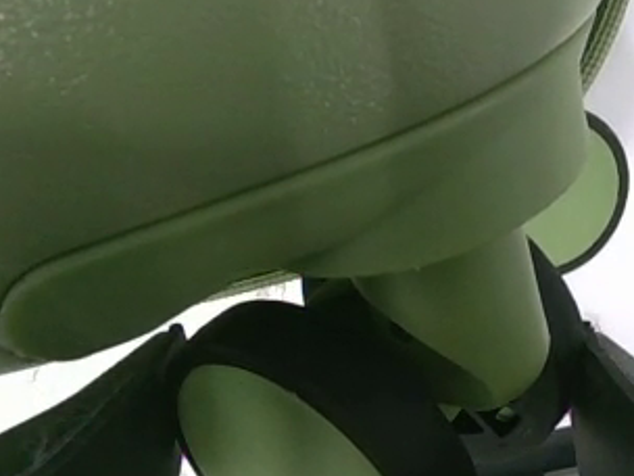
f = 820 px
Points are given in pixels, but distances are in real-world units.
the spot at pixel 361,397 to the spot at pixel 395,253 dist - 1.1 inches
camera range to the spot at pixel 395,253 - 3.6 inches
the spot at pixel 232,220 depth from viewpoint - 3.4 inches
farther object (the spot at pixel 236,335 | the spot at pixel 388,184) - the spot at pixel 236,335
which farther the spot at pixel 361,397 or the spot at pixel 278,213 - the spot at pixel 361,397
Distance (the spot at pixel 232,220, the spot at pixel 388,184) - 0.7 inches
depth of the spot at pixel 147,38 - 2.8 inches
point-to-point distance the spot at pixel 147,38–the spot at pixel 236,335 - 2.3 inches
